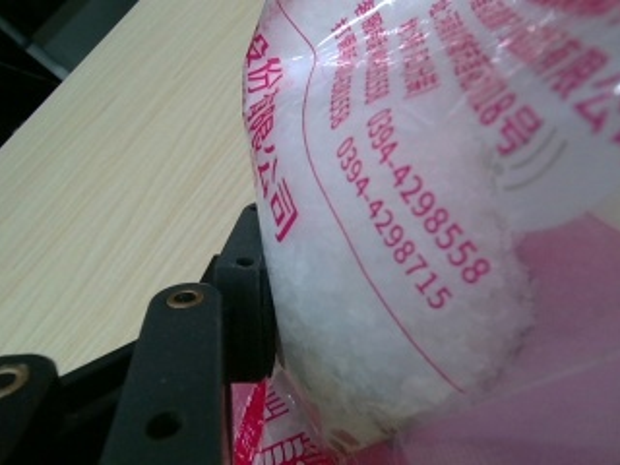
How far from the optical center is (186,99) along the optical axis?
0.30m

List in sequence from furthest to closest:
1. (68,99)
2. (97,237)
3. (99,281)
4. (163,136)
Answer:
(68,99) → (163,136) → (97,237) → (99,281)

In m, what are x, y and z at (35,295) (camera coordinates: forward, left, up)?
(0.275, 0.173, -0.040)

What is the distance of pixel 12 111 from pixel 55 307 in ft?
4.80

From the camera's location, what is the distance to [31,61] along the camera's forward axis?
52.90 inches

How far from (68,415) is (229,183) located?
185 mm

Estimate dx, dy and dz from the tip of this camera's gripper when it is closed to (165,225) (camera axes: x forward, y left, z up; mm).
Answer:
(136, 99, 6)

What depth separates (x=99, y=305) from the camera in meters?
0.24

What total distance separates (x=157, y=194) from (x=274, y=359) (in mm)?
205

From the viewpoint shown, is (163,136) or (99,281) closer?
(99,281)

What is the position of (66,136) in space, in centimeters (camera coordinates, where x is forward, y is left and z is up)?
(36.1, 20.2, 8.0)

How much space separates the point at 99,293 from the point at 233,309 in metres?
0.20

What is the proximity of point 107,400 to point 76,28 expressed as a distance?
1.61 metres

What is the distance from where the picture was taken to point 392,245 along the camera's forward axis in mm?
68

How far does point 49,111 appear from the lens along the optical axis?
405mm

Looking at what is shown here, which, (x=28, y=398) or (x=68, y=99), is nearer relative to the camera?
(x=28, y=398)

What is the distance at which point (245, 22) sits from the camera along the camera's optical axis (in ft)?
1.03

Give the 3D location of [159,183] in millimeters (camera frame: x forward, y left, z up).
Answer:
(269, 94, 31)

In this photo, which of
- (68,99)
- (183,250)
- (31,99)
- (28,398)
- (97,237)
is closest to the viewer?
(28,398)

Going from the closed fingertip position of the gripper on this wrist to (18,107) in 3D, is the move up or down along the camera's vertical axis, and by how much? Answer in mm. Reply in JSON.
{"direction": "up", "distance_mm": 408}

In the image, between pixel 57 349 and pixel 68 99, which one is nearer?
pixel 57 349

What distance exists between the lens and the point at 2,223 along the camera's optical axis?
0.34 metres

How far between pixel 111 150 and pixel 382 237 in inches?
11.81

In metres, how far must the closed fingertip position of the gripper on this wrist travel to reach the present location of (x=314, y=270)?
0.04

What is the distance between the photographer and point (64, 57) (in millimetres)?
1380

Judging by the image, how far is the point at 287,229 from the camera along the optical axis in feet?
0.26

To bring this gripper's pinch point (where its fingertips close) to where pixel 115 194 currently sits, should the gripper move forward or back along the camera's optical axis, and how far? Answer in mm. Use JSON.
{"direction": "forward", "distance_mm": 176}
